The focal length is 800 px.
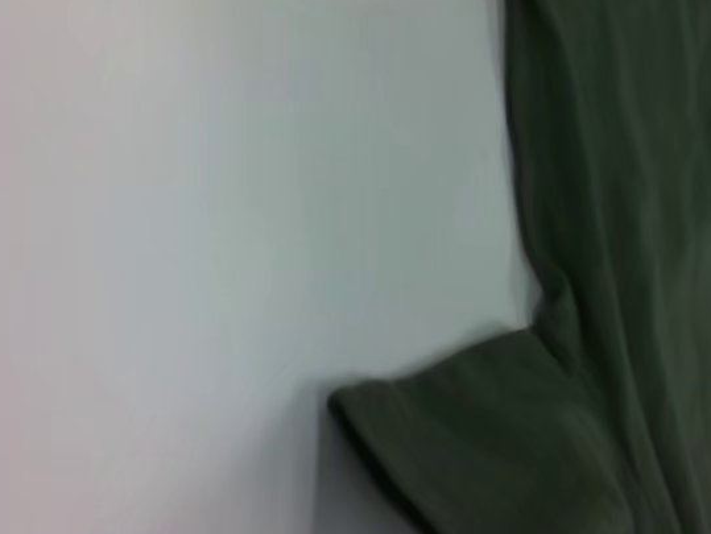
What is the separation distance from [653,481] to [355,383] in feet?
0.39

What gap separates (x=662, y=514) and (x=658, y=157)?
14.0 centimetres

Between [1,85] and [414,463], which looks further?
[414,463]

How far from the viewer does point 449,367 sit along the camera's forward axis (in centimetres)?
24.6

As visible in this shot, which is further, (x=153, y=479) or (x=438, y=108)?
(x=438, y=108)

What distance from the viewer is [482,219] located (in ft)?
0.89

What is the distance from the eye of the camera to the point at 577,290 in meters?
0.28

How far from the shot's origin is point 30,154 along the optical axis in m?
0.18

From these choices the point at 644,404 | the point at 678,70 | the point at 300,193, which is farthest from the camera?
the point at 678,70

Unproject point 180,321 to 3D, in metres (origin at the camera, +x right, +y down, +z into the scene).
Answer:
(-0.043, 0.013, 0.198)

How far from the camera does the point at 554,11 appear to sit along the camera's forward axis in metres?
0.30

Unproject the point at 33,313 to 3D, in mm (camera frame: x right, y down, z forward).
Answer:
(-71, 10, 177)

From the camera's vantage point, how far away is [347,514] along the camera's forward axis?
0.22 meters

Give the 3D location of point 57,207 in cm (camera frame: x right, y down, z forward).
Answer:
(-6.9, -1.4, 18.5)

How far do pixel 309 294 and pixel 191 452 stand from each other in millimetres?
54

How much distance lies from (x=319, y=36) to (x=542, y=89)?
0.302 feet

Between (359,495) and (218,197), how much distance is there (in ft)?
0.29

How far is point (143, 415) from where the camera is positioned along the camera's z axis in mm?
188

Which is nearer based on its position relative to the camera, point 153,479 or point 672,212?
point 153,479

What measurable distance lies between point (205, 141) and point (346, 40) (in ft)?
0.21

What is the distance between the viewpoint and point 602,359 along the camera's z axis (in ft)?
0.91

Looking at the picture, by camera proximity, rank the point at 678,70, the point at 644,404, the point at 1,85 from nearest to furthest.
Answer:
the point at 1,85 < the point at 644,404 < the point at 678,70

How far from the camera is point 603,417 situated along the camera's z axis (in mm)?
277
